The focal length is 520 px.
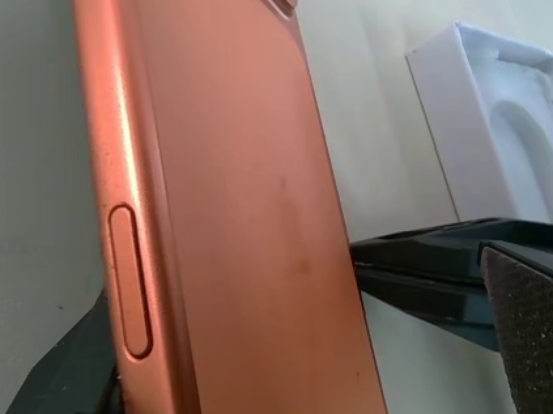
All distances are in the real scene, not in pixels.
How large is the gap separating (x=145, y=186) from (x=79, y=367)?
0.027 m

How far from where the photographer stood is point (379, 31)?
183 millimetres

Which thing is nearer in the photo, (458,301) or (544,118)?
(458,301)

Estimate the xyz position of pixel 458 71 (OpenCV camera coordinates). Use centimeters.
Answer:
(6.3, -4.7, 17.7)

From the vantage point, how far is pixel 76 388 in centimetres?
6.5

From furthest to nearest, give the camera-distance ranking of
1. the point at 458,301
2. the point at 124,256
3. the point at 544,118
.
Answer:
1. the point at 544,118
2. the point at 458,301
3. the point at 124,256

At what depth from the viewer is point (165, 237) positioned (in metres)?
0.063

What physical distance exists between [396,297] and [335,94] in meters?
0.065

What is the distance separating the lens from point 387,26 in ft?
0.614

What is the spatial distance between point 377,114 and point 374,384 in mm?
87

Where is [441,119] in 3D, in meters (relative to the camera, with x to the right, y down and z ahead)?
(0.059, -0.031, 0.183)

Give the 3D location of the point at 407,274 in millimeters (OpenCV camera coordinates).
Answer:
(33, 17, 128)

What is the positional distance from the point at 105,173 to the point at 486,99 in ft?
0.581

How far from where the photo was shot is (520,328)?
8.4 centimetres

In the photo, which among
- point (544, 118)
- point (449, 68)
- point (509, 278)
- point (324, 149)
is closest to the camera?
point (509, 278)

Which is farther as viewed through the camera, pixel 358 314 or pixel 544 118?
pixel 544 118

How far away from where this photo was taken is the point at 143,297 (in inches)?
2.39

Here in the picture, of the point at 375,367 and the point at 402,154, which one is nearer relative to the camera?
the point at 375,367

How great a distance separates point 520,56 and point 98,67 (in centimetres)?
20.3

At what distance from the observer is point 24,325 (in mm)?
84

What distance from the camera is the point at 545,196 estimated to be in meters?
0.218

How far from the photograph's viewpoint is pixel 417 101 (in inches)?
7.32
